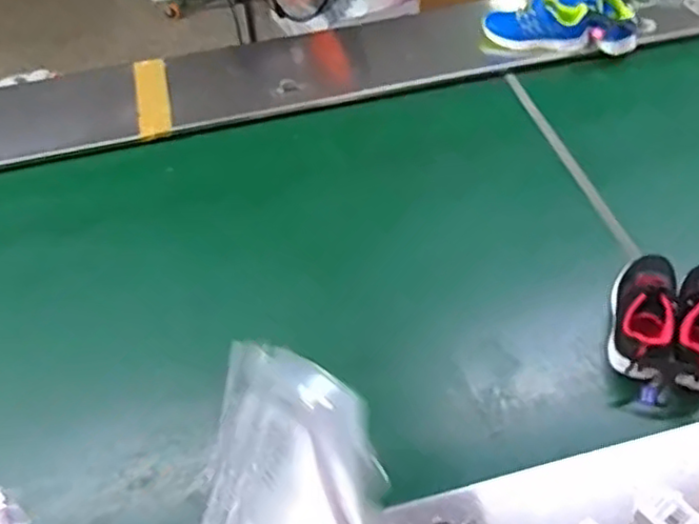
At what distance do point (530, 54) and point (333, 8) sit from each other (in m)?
1.190

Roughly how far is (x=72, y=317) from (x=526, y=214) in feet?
2.404

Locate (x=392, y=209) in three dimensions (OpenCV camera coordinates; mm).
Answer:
(75, -91, 1186)

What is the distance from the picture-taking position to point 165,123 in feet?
4.024

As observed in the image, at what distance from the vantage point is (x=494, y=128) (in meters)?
1.216

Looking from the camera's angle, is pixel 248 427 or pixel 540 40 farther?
pixel 540 40

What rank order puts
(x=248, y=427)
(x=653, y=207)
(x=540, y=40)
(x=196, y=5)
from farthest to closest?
1. (x=196, y=5)
2. (x=540, y=40)
3. (x=653, y=207)
4. (x=248, y=427)

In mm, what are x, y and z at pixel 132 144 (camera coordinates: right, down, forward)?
(-396, -214, 1241)

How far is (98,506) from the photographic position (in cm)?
83.1

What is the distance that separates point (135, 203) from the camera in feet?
3.797

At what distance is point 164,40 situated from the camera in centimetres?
271.1

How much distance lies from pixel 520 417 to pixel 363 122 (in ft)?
2.056

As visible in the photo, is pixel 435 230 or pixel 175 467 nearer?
pixel 175 467

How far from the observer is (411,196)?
1186 mm

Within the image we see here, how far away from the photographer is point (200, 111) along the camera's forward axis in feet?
4.522

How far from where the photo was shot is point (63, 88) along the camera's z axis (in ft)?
4.414

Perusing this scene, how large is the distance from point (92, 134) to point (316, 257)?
0.486 metres

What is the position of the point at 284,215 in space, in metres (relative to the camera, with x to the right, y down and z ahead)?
(-0.112, -0.082, 1.183)

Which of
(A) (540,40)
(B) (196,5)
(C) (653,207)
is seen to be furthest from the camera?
(B) (196,5)

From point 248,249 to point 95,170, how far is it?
0.315 metres

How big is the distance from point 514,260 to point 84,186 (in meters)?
0.737

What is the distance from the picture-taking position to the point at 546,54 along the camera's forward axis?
4.216 ft

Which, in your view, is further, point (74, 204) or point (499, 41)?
point (499, 41)
